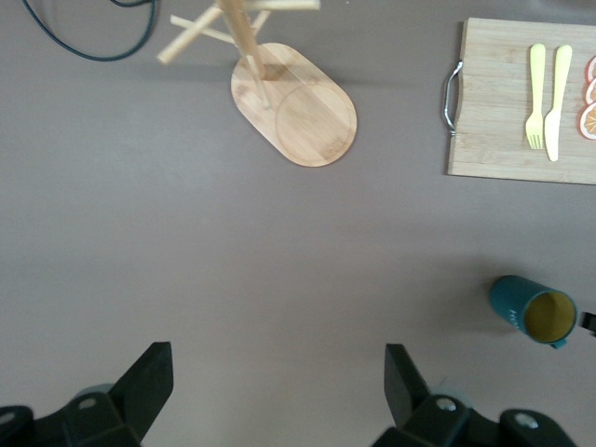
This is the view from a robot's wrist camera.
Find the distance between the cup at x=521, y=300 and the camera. Around 53.1 cm.
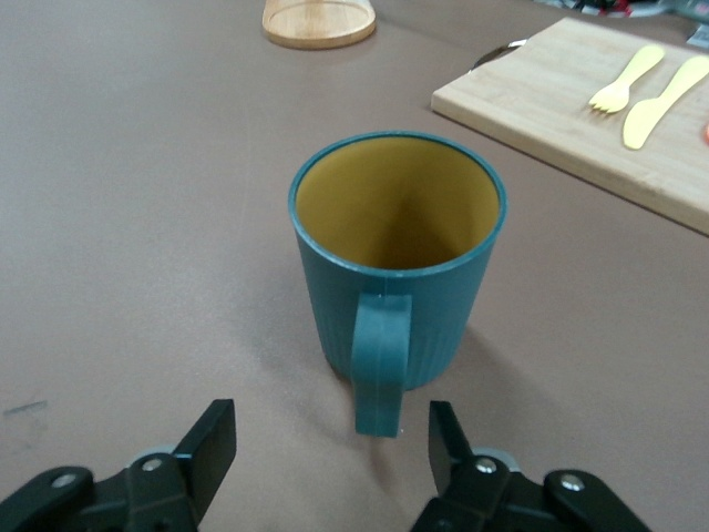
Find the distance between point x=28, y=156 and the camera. Around 35.8 cm.
